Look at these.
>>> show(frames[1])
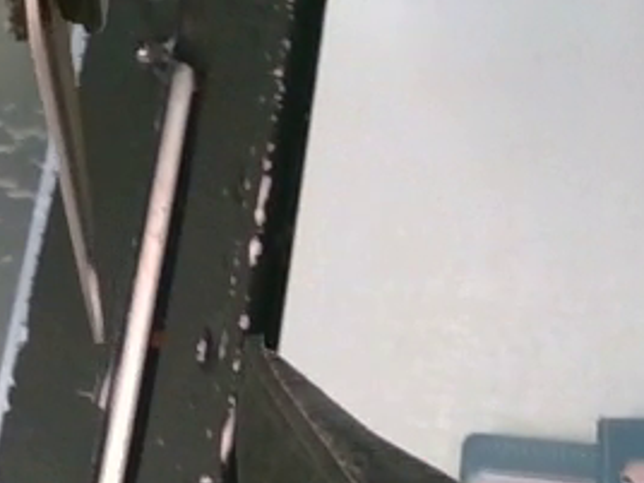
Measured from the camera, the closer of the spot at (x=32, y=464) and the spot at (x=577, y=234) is the spot at (x=577, y=234).
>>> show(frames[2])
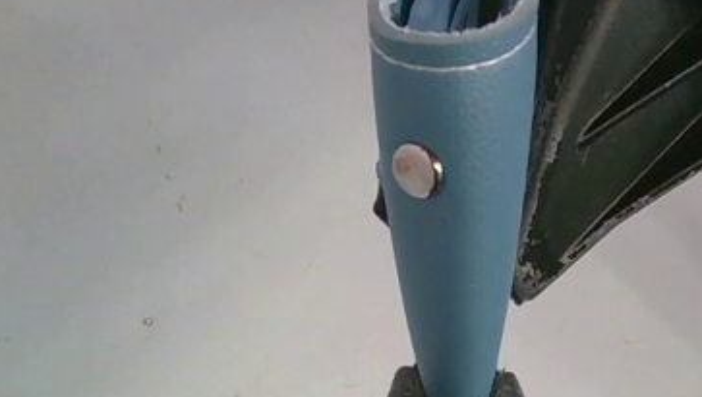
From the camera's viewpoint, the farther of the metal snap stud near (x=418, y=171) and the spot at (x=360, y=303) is the spot at (x=360, y=303).
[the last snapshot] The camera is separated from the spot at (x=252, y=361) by 35 centimeters.
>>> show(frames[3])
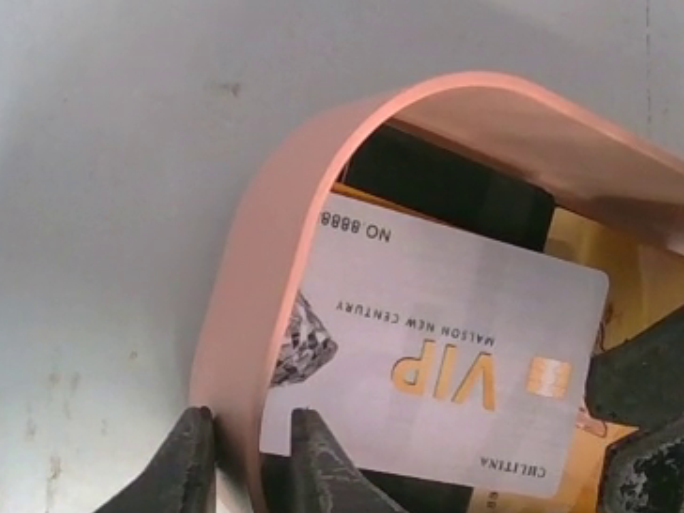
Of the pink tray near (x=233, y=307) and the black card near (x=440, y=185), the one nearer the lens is the pink tray.
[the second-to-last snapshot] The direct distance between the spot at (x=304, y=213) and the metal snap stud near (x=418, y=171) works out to 30 centimeters.
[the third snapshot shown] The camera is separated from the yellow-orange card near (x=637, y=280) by 21 centimeters.
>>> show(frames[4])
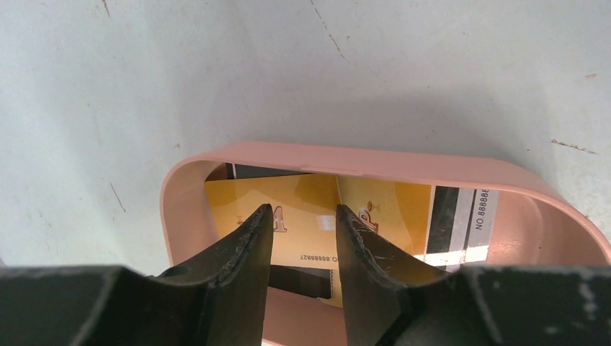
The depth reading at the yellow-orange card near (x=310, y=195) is 15 centimeters.
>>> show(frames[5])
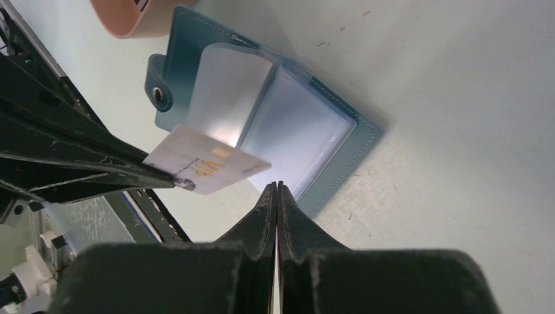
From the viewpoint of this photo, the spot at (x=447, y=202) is 16 centimeters away.
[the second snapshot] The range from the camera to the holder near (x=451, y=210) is 10 centimeters.
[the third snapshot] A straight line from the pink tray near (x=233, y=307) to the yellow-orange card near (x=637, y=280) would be 11 centimeters long.
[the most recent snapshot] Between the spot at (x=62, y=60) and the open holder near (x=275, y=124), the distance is 39 centimeters.
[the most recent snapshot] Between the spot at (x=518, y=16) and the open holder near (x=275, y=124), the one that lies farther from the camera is the open holder near (x=275, y=124).
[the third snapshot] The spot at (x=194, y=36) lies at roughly 17 centimeters from the camera.
